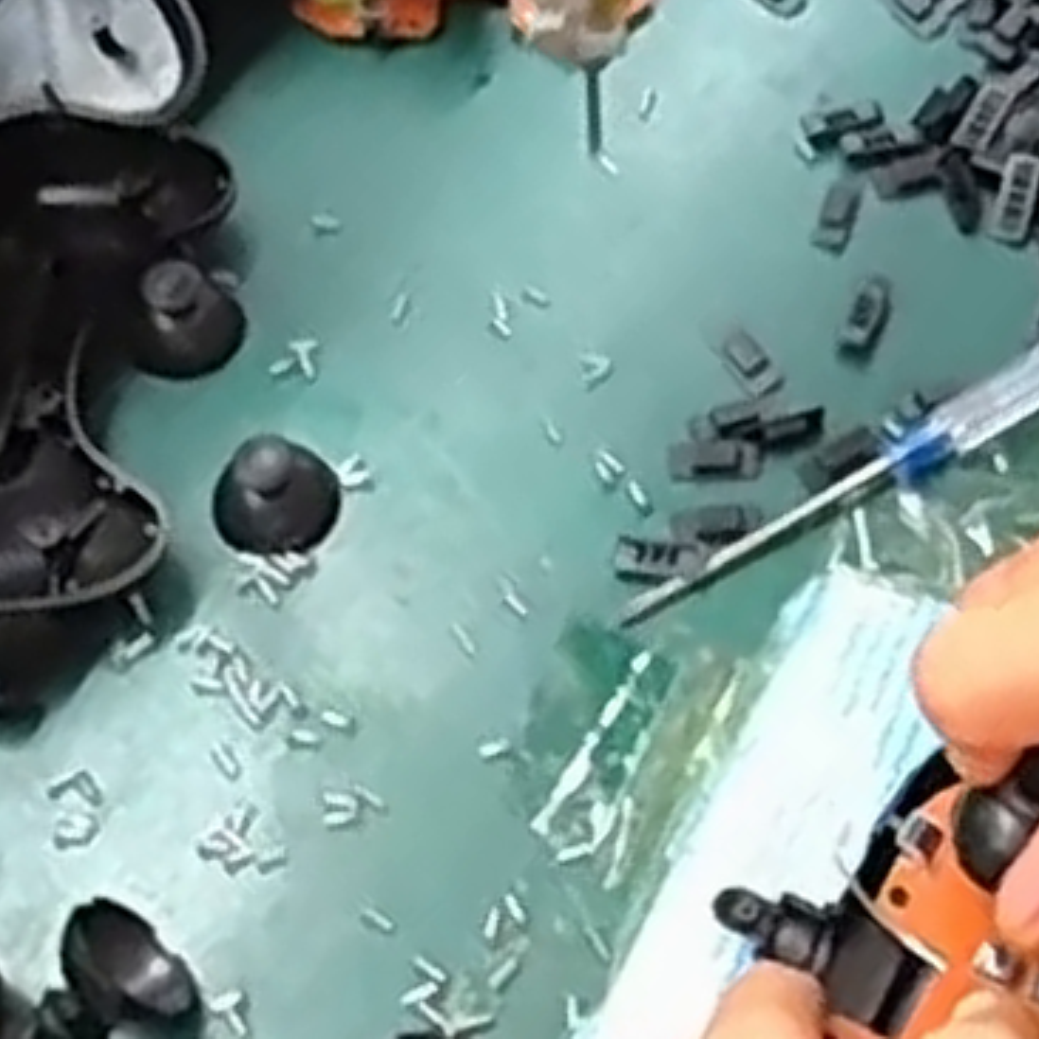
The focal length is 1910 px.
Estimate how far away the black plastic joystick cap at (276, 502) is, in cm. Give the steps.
Endpoints: (211, 495), (342, 495)
Real span ≈ 2.8 cm
Apparent span = 342 - 211 = 131 px
Depth = focal length * real span / apparent span = 1910 * 2.8 / 131 = 40.8 cm
